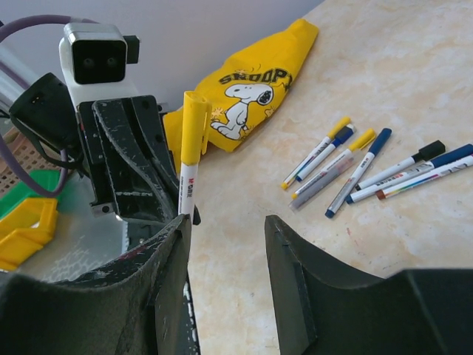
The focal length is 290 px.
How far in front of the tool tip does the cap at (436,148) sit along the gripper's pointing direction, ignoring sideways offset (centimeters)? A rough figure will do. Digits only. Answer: 15
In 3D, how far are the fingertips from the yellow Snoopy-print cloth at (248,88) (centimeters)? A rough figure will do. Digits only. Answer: 42
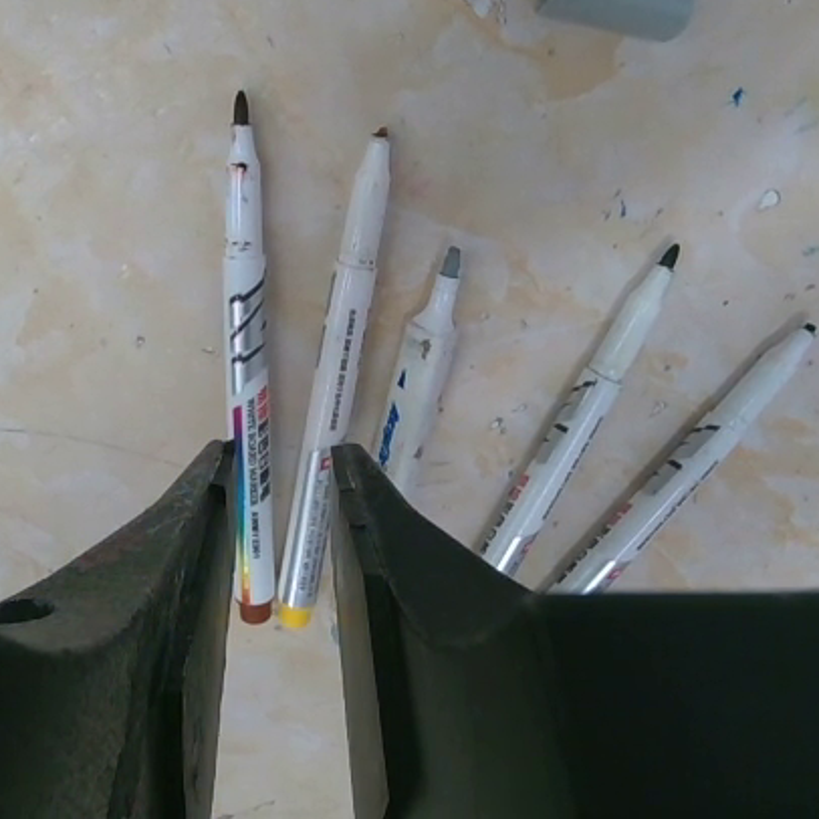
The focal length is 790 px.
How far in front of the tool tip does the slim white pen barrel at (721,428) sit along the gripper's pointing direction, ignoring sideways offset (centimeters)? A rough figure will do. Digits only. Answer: 3
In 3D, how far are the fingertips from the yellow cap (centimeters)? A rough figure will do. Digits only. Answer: 8
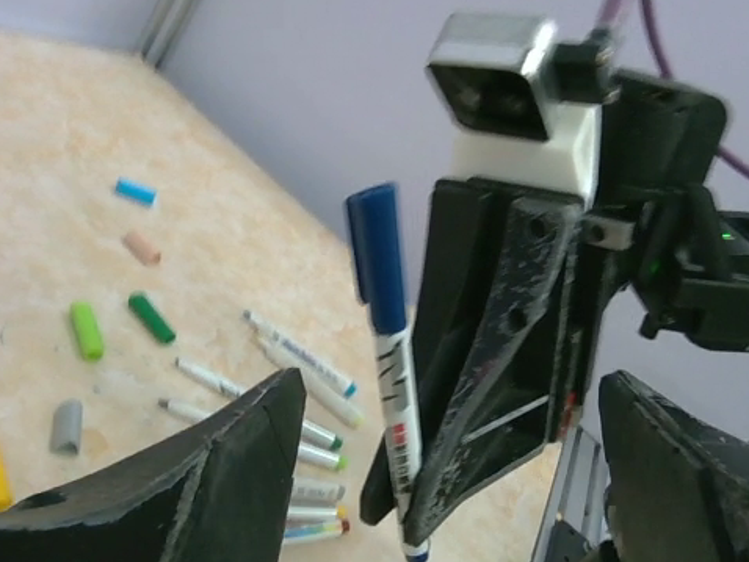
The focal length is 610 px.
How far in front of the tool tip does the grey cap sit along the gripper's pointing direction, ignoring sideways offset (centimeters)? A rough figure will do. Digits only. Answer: 8
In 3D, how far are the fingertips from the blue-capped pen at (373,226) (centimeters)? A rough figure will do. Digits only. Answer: 4
